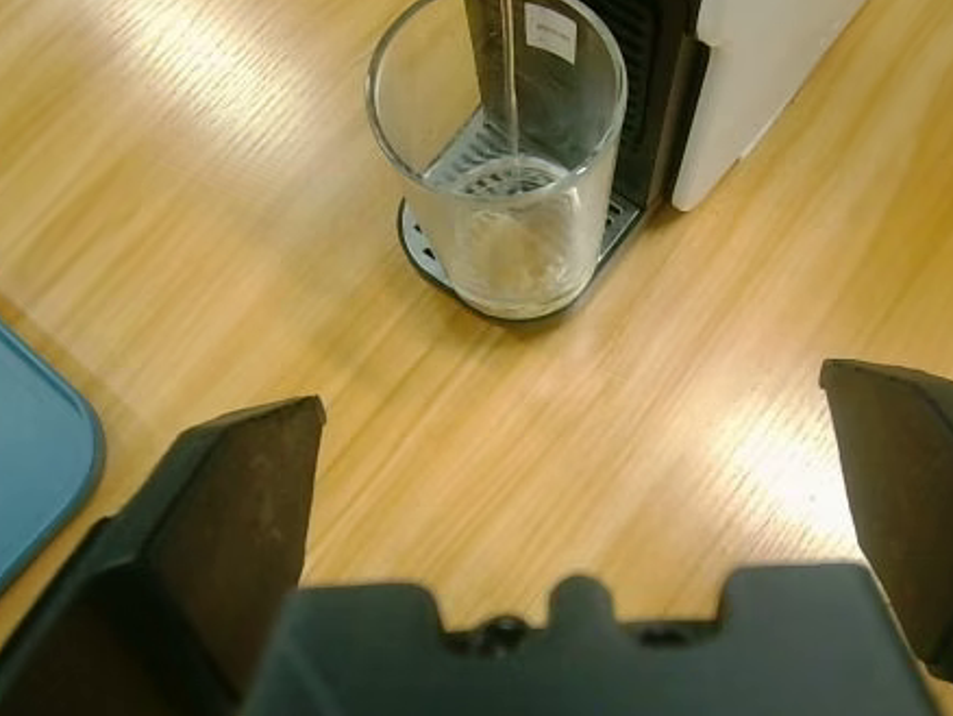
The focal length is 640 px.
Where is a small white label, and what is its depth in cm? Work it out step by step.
Pixel: (545, 31)
Edge pixels: (525, 20), (575, 42)
Size in pixels = sqrt((575 - 525)^2 + (42 - 20)^2) = 55 px
Real size: about 1.7 cm
Depth = focal length * real size / size in pixels = 640 * 1.7 / 55 = 19.8 cm
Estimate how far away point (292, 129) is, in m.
0.298
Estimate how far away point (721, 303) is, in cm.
28.1
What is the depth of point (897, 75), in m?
0.311
